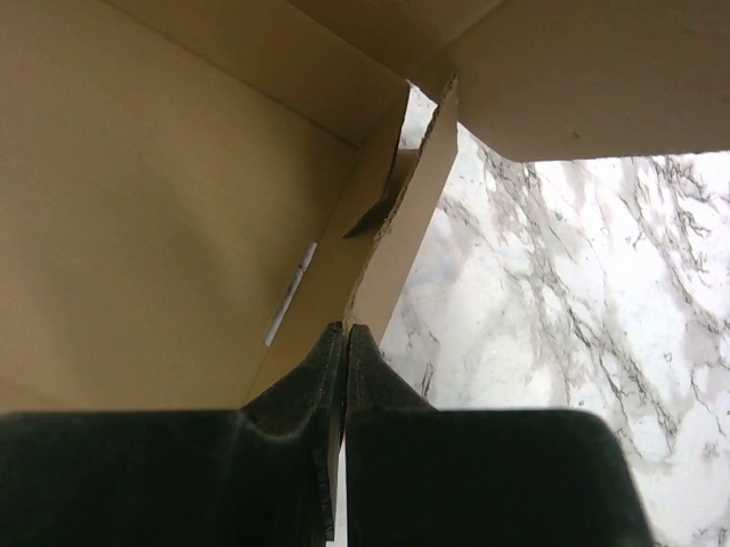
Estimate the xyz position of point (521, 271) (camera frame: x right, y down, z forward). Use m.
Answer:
(0.098, -0.003, 0.285)

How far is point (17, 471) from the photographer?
31mm

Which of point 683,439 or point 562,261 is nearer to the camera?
point 562,261

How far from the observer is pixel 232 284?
0.748ft

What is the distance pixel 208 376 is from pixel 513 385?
0.589ft

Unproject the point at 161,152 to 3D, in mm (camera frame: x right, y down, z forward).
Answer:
(-104, -63, 222)

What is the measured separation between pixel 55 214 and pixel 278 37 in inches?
5.23

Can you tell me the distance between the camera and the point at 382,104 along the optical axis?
0.723 feet

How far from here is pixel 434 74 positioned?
0.19 meters

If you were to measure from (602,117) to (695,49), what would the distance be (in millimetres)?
42

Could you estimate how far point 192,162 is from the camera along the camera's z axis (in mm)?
226

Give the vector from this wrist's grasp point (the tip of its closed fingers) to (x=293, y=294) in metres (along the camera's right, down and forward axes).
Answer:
(-0.034, -0.010, 0.089)

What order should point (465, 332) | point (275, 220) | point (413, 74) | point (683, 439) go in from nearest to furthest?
point (413, 74), point (275, 220), point (465, 332), point (683, 439)

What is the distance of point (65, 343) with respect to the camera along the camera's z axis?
0.666ft

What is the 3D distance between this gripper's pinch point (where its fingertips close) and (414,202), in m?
0.06

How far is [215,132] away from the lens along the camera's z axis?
0.23m

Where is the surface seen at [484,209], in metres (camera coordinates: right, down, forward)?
(0.072, -0.042, 0.280)

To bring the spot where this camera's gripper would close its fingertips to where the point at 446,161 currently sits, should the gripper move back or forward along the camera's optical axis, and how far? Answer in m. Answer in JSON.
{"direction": "forward", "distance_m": 0.054}

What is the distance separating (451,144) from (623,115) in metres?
0.07

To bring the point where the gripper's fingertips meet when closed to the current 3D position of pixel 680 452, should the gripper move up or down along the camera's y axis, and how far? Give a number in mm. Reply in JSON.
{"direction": "down", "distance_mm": 107}

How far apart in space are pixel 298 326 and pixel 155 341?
0.07 metres

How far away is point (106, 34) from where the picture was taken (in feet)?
0.72

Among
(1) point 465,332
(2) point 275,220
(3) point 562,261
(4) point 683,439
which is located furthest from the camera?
(4) point 683,439

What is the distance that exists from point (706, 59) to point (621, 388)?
0.796 ft

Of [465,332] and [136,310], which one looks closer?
[136,310]

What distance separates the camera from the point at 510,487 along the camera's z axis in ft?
0.10

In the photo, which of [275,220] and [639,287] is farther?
[639,287]
